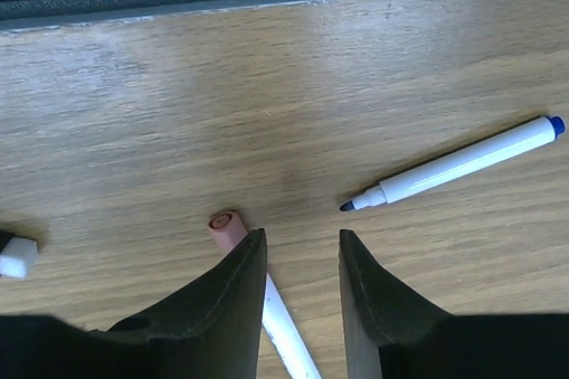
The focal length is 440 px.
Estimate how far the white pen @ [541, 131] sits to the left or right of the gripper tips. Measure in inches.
3.5 inches right, more or less.
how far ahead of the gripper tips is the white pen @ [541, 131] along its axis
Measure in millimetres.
Around 35 millimetres to go.
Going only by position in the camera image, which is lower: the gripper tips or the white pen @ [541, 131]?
In the camera image, the gripper tips appear lower than the white pen @ [541, 131].
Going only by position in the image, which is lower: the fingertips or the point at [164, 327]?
The point at [164, 327] is lower in the image.
